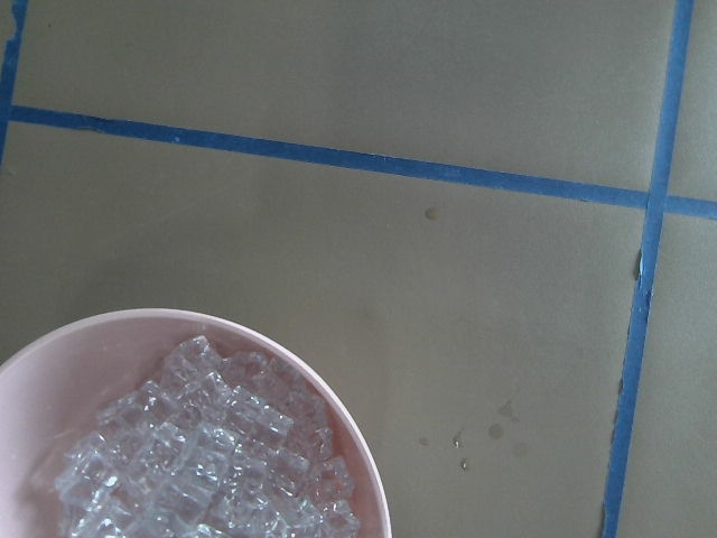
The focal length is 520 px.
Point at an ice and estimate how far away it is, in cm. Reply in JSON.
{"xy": [217, 451], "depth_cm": 26.6}
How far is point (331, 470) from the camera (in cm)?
27.5
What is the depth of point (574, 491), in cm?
30.4
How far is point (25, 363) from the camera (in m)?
0.227
